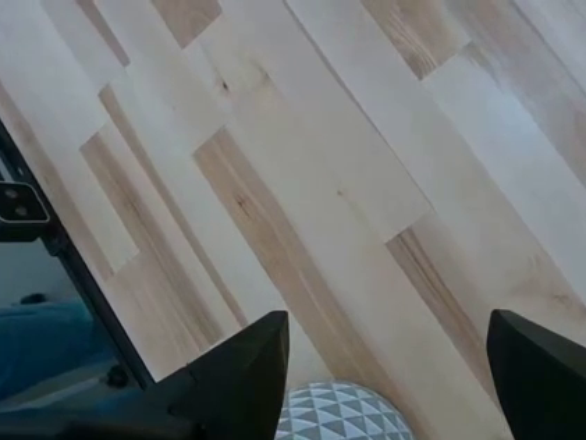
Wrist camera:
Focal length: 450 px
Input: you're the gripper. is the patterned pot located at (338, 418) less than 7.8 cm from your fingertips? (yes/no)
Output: No
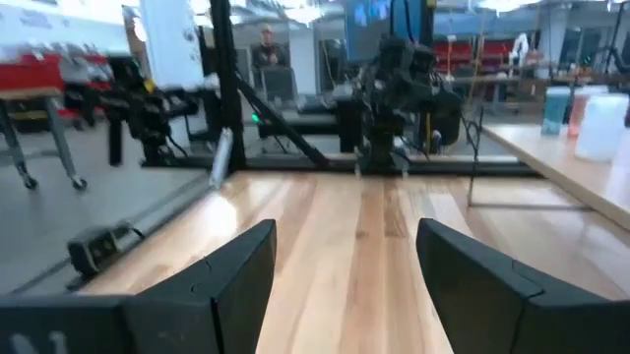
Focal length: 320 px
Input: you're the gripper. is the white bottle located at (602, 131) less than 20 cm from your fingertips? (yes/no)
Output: No
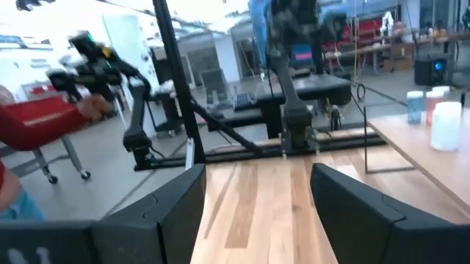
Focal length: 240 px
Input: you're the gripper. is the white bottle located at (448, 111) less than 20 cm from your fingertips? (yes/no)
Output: No
